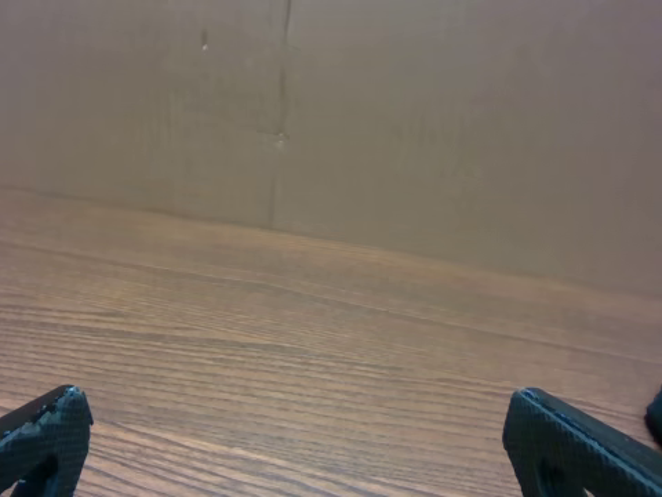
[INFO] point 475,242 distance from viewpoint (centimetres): 63.3
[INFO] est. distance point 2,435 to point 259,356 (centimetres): 33.6
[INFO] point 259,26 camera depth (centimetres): 52.8
